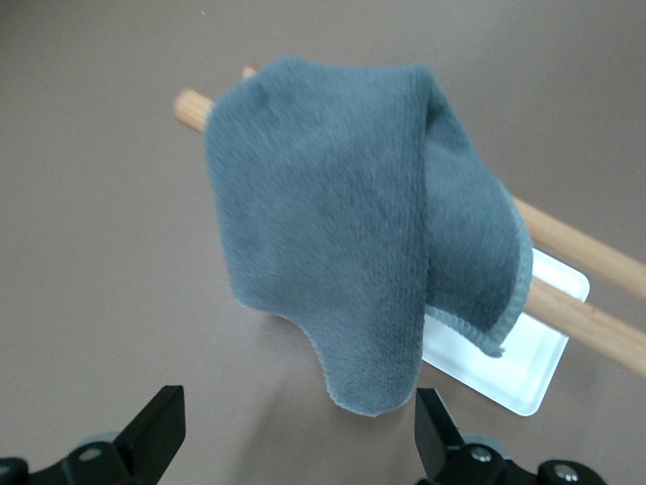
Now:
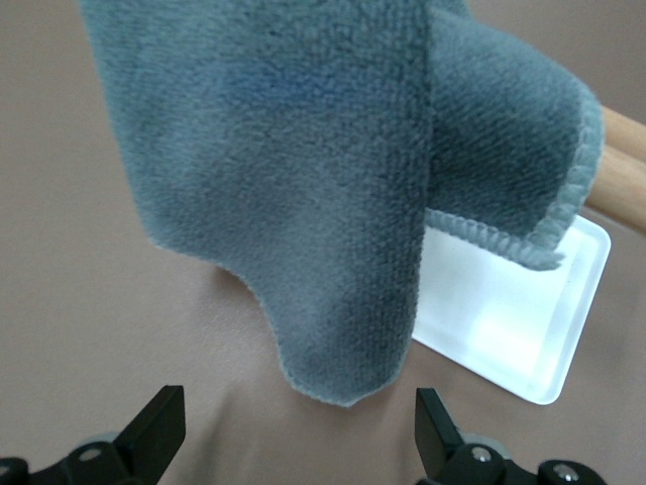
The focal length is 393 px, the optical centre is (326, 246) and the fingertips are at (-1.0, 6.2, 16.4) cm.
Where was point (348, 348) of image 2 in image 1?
[375, 386]
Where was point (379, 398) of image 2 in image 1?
[395, 412]
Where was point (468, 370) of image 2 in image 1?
[468, 387]
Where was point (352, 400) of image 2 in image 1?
[377, 413]
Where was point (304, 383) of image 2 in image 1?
[344, 402]
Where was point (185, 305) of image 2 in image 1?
[250, 331]
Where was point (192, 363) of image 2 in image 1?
[251, 375]
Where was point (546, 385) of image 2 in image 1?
[528, 401]
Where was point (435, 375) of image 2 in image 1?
[442, 389]
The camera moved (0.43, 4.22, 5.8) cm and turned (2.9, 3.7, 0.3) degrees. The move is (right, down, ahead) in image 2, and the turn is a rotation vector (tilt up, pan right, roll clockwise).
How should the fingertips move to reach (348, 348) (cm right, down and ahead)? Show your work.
Same point in image 1: (375, 386)
Lens distortion: small
Without the rotation = (375, 386) rotated by (-2.9, -3.7, -0.3) degrees = (351, 408)
Disparity in y = 408 - 348 = 60 px
Pixels from centre = 408 - 246 = 162 px
Depth = (focal length * move down - pixels from centre * move ahead) / disparity = (393 * 4.22 - 162 * 5.8) / 60 = (1658.46 - 939.6) / 60 = 718.86 / 60 = 12.0 cm
Right of the camera = (x - centre x) * depth / focal length = (348 - 326) * 12.0 / 393 = 0.7 cm
Down from the camera = (y - centre y) * depth / focal length = (348 - 246) * 12.0 / 393 = 3.1 cm
From the fingertips = (right, down, depth) - fingertips = (0.7, 3.1, 12.0) - (-1.0, 6.2, 16.4) = (1.7, -3.1, -4.4) cm
If I closed now, would that point be between the fingertips? no
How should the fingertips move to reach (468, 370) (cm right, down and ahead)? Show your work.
Same point in image 1: (468, 387)
Lens distortion: small
Without the rotation = (468, 387) rotated by (-2.9, -3.7, -0.3) degrees = (443, 406)
Disparity in y = 406 - 370 = 36 px
Pixels from centre = 406 - 246 = 160 px
Depth = (focal length * move down - pixels from centre * move ahead) / disparity = (393 * 4.22 - 160 * 5.8) / 36 = (1658.46 - 928) / 36 = 730.46 / 36 = 20.3 cm
Right of the camera = (x - centre x) * depth / focal length = (468 - 326) * 20.3 / 393 = 7.3 cm
Down from the camera = (y - centre y) * depth / focal length = (370 - 246) * 20.3 / 393 = 6.4 cm
From the fingertips = (right, down, depth) - fingertips = (7.3, 6.4, 20.3) - (-1.0, 6.2, 16.4) = (8.3, 0.2, 3.9) cm
If I closed now, would that point be between the fingertips? no
